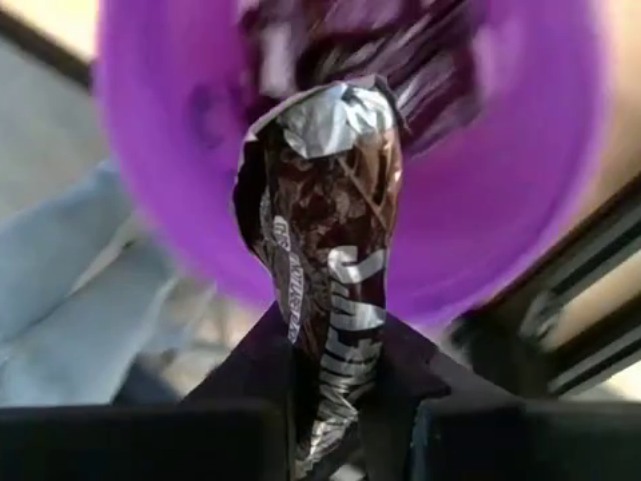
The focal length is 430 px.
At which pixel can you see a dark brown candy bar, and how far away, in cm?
(323, 214), 6.6 cm

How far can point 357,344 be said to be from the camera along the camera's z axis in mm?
74

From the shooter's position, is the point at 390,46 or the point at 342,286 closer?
the point at 342,286

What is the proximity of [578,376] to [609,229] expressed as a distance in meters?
0.100

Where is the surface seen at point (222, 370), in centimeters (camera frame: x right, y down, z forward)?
(-1.5, 2.0, 6.6)

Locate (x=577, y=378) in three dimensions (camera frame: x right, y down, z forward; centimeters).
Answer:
(15.5, 8.4, 27.4)

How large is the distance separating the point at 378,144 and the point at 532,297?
0.228 meters

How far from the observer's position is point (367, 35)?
190mm

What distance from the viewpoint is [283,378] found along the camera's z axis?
6.4 cm

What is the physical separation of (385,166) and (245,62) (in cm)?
15.6

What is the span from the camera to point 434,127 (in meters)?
0.210

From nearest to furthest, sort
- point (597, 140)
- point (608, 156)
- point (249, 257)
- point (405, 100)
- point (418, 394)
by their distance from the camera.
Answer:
point (418, 394) < point (597, 140) < point (249, 257) < point (405, 100) < point (608, 156)

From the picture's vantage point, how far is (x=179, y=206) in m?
0.166

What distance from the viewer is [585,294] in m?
0.260

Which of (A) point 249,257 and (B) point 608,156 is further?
(B) point 608,156

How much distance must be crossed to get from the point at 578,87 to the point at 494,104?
3.92 inches

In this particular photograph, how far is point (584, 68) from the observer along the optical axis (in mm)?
107

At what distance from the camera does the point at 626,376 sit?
0.275 metres

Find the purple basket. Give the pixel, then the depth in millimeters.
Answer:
[147,201], 156 millimeters
